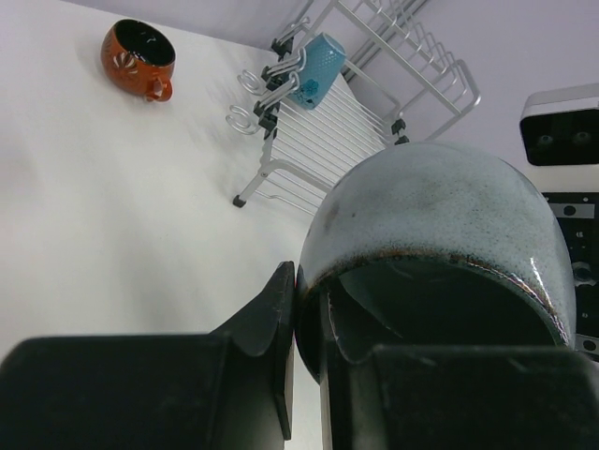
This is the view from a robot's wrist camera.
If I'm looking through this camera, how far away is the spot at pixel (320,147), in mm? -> The depth of the spot at pixel (320,147) is 665 mm.
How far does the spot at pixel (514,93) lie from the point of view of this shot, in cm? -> In camera coordinates, the spot at pixel (514,93) has a depth of 70.0 cm.
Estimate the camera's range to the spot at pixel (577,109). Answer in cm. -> In this image, the depth of the spot at pixel (577,109) is roughly 19.9 cm.
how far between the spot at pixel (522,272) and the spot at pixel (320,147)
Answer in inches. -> The vector from the spot at pixel (522,272) to the spot at pixel (320,147) has a length of 23.2 in.
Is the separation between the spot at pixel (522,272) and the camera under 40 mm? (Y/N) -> N
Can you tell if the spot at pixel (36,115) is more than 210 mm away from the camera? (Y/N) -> Y
